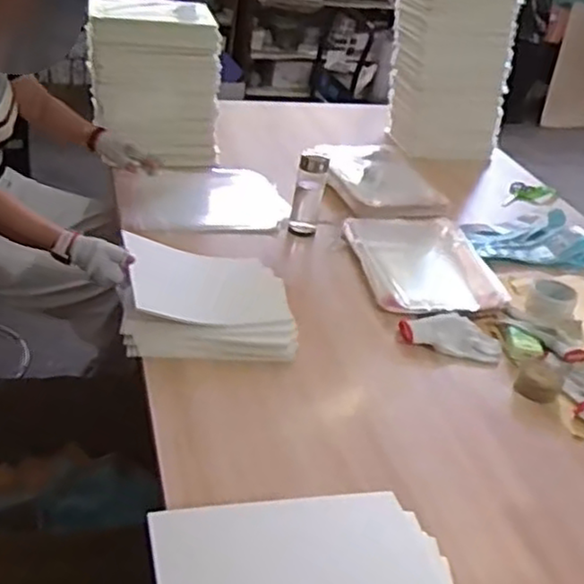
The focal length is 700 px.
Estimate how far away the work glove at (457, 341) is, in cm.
124.2
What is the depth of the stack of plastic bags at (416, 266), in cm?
138.9
